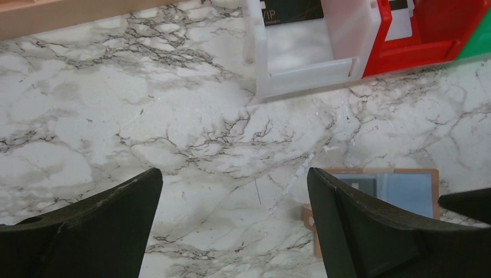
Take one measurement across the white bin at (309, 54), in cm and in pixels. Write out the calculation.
Actual size ≈ 13.7 cm
Edge pixels: (244, 48), (371, 48)
Size in pixels = 371 - 244 = 127 px
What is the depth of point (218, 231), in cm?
28.1
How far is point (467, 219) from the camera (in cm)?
31.5
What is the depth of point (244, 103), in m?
0.29
